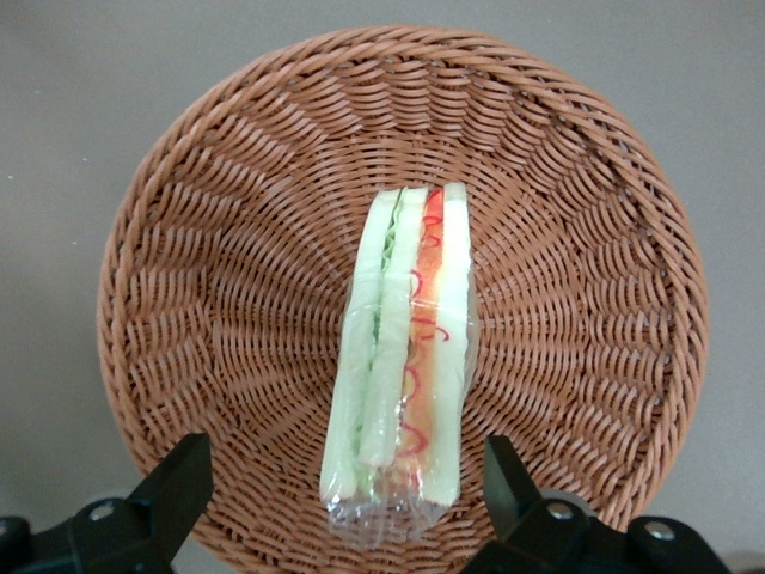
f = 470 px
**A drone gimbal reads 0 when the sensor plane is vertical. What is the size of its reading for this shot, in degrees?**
approx. 82°

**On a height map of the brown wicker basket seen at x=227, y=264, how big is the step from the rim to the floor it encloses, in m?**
approx. 0.048 m

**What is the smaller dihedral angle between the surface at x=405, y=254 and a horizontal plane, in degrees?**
approx. 44°

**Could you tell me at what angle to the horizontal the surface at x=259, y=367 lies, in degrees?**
approx. 3°

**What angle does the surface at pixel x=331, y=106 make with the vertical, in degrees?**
approx. 31°

